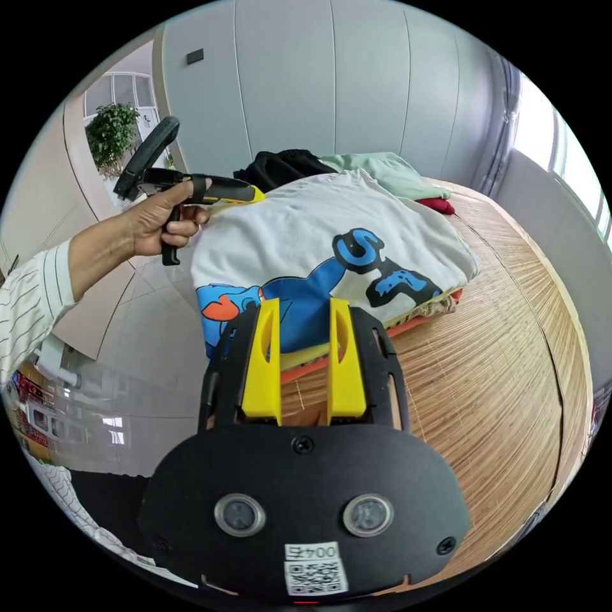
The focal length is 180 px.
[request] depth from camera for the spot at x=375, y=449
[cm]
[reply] Somewhere near 4.2 centimeters.
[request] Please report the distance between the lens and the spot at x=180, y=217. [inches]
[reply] About 6.7 inches.
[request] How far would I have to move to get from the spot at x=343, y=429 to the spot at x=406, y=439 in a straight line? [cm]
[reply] About 2.2 centimeters.
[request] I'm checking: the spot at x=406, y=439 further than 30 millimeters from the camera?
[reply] yes
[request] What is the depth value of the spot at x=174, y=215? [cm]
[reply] Close to 16.2 centimeters.
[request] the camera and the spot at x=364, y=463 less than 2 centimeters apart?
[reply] no
